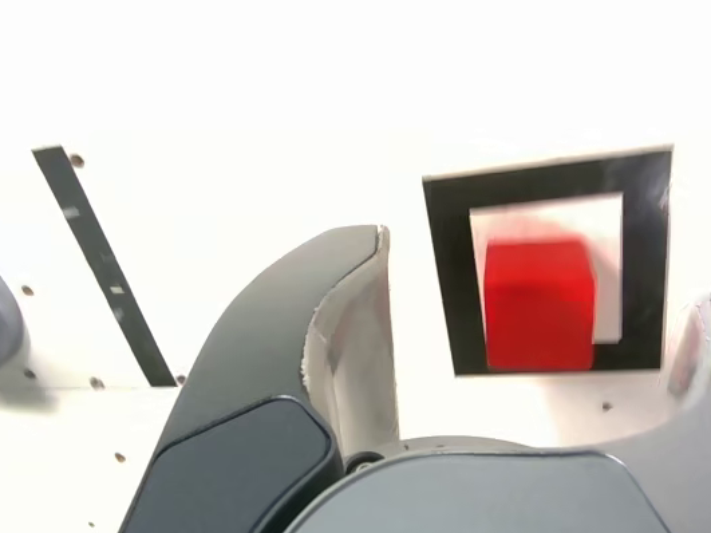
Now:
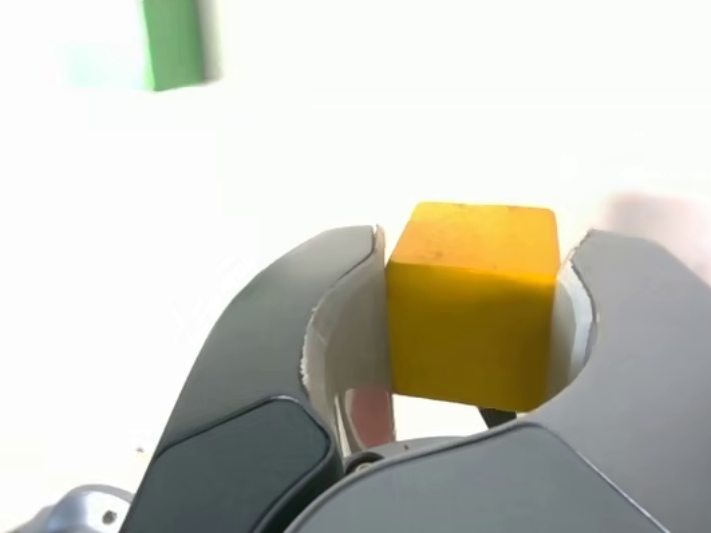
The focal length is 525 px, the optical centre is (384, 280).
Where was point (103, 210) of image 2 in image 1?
out of view
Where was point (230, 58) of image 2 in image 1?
out of view
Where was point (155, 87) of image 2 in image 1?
out of view
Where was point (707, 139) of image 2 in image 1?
out of view
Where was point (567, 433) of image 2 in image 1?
on the gripper
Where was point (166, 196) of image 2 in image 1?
out of view
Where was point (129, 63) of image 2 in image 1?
out of view
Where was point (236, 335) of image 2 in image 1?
on the gripper
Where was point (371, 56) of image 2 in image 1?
out of view
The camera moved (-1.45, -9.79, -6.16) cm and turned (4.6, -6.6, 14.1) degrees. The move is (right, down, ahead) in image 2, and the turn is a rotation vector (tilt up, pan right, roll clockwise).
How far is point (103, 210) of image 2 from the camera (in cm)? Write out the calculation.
Match in image 1: out of view, so can't triangulate
Estimated depth ~ 27.4 cm
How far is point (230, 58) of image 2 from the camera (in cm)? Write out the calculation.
Match in image 1: out of view, so can't triangulate
Estimated depth ~ 22.6 cm
